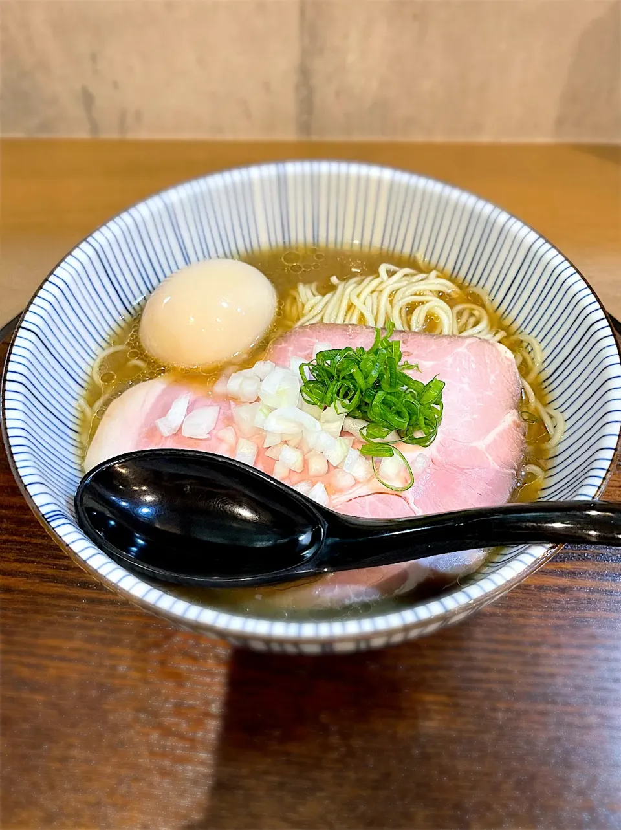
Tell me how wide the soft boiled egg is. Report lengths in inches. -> 1.5in.
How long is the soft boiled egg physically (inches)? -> 2.1in.
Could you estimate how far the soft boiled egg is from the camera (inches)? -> 12.1in.
